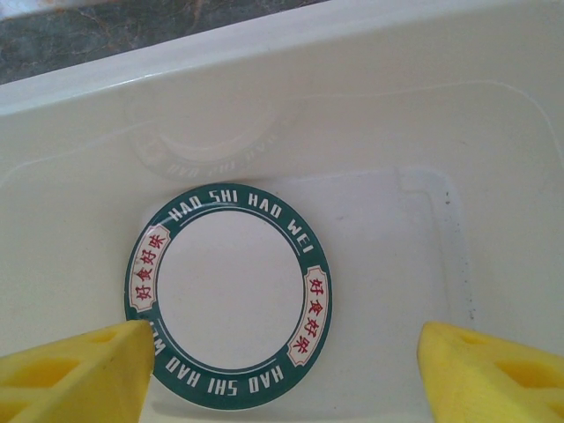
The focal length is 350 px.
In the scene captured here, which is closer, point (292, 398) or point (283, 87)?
point (283, 87)

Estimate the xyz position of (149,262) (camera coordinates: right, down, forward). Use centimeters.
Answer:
(-11.6, 4.6, 29.4)

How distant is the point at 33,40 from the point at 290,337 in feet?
1.41

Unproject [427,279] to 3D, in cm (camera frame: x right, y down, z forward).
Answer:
(10.8, 5.4, 26.0)

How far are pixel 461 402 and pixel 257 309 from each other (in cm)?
21.0

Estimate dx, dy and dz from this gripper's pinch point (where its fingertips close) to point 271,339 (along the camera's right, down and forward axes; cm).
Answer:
(-1.1, 6.6, 17.2)

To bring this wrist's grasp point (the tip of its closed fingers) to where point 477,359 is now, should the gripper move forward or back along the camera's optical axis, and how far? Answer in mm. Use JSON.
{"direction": "back", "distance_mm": 23}

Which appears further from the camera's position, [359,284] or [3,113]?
[359,284]

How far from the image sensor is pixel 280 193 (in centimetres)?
29.1

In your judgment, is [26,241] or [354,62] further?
[26,241]

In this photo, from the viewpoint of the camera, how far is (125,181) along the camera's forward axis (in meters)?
0.25

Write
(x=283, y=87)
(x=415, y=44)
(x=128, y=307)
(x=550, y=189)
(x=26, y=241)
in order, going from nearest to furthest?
(x=415, y=44) → (x=283, y=87) → (x=26, y=241) → (x=550, y=189) → (x=128, y=307)

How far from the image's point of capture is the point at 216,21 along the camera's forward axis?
0.33 metres

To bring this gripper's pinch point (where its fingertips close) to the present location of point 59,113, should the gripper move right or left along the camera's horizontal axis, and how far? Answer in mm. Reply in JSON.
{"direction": "left", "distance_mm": 99}

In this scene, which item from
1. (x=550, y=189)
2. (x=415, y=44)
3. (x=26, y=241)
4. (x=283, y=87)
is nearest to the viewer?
(x=415, y=44)

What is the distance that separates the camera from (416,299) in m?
0.26

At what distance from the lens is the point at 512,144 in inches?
10.05

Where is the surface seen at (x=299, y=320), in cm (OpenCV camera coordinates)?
(1.0, 8.5, 26.1)

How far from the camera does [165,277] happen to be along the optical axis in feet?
0.95

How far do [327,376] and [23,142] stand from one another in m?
0.25

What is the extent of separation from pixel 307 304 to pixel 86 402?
0.21 meters

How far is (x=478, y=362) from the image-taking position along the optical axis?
69 millimetres

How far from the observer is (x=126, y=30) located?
35.9 centimetres

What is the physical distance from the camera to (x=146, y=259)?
29.4 cm

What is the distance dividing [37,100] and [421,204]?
24.7 cm

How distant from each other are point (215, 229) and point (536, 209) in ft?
0.80

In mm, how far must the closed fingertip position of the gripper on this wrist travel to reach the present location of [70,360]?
51
